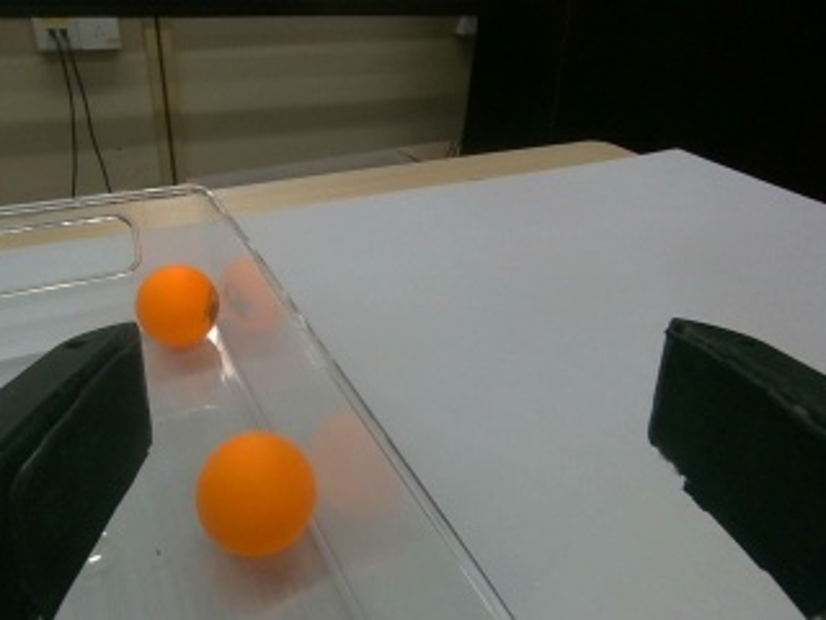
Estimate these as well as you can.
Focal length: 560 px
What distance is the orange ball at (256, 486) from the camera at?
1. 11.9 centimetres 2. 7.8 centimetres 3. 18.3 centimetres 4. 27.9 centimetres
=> 3
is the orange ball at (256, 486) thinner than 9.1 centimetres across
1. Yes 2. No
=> 1
